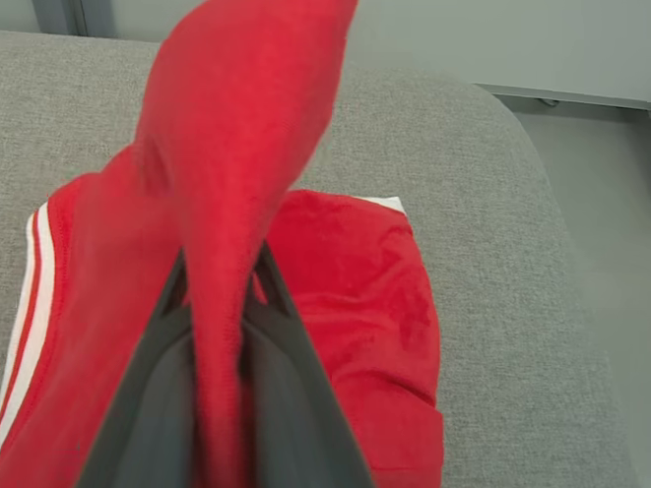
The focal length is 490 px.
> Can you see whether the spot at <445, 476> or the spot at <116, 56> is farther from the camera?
the spot at <116, 56>
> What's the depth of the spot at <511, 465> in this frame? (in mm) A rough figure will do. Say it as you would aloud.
two hundred seventy-four millimetres
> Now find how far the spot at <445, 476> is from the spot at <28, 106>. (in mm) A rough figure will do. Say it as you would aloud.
three hundred nine millimetres
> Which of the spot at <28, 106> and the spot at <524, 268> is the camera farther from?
the spot at <524, 268>
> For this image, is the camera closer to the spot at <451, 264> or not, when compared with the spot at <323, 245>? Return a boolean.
false
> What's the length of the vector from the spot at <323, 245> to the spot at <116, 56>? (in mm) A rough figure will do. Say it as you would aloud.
two hundred millimetres
